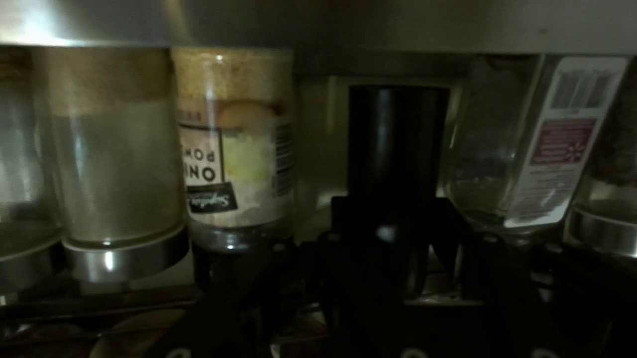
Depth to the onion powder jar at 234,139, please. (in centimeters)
approximately 12.6 centimeters
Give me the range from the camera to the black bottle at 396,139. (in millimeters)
approximately 130 millimeters
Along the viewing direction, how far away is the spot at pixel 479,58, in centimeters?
approximately 15.5 centimeters
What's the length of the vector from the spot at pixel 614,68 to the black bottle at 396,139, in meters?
approximately 0.080 meters
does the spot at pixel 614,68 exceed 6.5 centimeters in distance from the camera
yep
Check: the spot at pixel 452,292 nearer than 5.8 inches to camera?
nope
